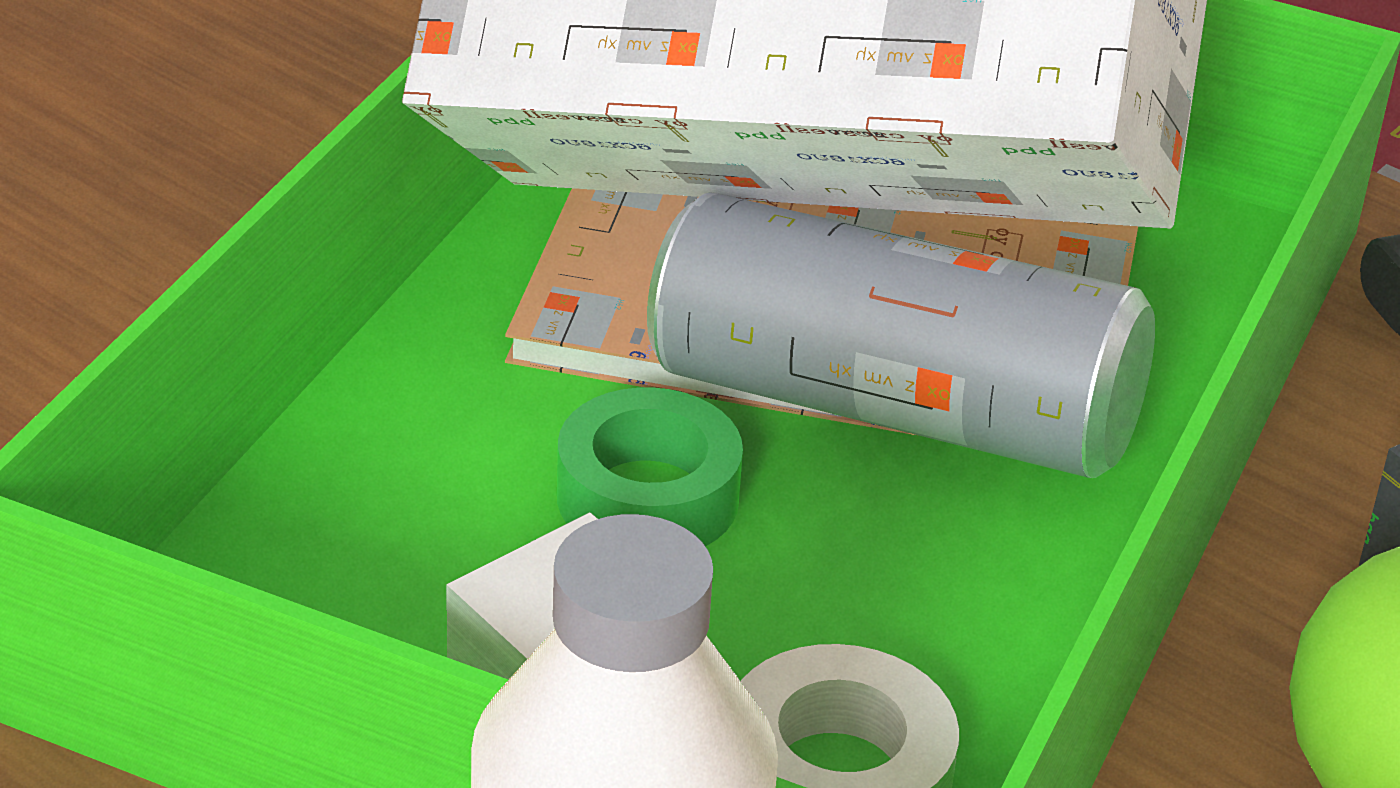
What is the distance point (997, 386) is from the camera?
0.76 metres

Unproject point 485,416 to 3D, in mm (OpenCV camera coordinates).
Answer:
(-62, 7, 821)

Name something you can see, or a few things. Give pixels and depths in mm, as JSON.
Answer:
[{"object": "can", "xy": [902, 333], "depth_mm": 765}]

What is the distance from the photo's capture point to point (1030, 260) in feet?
2.88

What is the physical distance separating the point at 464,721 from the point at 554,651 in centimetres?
10.4

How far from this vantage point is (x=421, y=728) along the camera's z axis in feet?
2.14

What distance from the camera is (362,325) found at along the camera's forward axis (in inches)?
33.50

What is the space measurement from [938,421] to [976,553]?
0.134 ft

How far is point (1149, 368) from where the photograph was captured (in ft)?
2.59

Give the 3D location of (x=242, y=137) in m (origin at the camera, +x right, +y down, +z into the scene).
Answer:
(-0.150, -0.084, 0.932)

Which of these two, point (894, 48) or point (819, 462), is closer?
point (894, 48)

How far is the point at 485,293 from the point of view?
2.845 ft

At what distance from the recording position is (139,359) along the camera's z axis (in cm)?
73.0

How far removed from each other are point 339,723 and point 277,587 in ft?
0.34

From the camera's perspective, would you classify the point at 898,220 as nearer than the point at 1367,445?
No

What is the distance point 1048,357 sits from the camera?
75.1 centimetres

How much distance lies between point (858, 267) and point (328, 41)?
28.2cm

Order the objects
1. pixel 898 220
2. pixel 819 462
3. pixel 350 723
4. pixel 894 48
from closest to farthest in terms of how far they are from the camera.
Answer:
1. pixel 350 723
2. pixel 894 48
3. pixel 819 462
4. pixel 898 220
